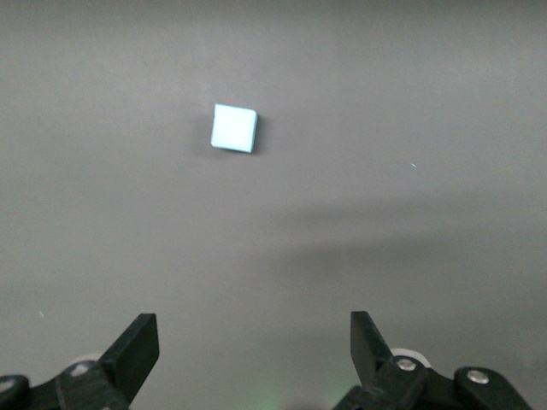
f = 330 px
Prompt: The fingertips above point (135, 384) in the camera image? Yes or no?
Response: yes

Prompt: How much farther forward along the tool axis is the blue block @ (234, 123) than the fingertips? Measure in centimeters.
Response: 32.3

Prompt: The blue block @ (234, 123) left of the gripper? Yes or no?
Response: yes

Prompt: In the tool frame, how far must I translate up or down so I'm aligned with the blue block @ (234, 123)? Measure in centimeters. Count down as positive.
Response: -15.6

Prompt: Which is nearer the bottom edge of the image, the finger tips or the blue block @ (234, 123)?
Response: the finger tips

